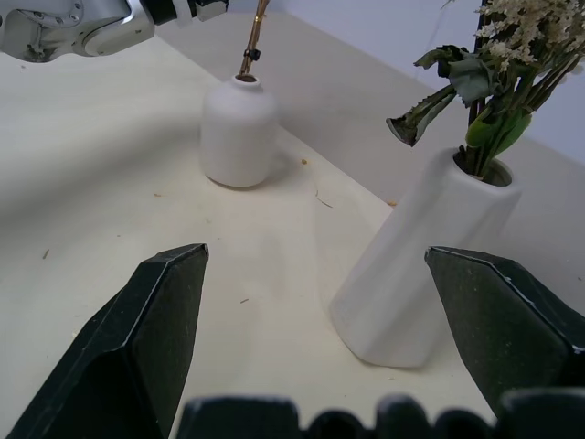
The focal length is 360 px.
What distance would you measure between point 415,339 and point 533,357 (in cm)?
18.1

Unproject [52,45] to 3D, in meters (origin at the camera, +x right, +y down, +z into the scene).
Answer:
(-0.171, -0.126, 0.258)

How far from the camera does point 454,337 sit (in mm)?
91

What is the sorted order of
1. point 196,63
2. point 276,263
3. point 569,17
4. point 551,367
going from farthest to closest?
point 196,63
point 276,263
point 569,17
point 551,367

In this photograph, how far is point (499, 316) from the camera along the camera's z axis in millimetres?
73

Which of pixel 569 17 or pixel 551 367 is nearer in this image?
pixel 551 367

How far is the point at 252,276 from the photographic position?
11.25 inches

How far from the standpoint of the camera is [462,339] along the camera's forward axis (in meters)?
0.09

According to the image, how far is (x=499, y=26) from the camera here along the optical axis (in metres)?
0.14

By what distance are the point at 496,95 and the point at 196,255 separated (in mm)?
135

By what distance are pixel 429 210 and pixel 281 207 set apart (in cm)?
18.7

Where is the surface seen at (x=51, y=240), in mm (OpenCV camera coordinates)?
(-177, 16, 267)

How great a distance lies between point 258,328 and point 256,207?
131 millimetres

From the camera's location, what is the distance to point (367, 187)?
414mm

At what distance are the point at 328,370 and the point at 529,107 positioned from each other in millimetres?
191

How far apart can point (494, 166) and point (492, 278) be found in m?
0.14

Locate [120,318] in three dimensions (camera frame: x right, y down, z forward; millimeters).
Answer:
(-29, 17, 62)

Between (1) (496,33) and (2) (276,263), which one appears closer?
(1) (496,33)

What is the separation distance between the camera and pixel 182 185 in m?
0.35

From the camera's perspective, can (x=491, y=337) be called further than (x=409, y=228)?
No

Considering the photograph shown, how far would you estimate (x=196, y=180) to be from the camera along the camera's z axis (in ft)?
1.17

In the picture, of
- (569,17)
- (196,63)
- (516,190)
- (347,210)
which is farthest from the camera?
(196,63)

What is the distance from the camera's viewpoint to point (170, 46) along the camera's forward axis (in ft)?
1.93
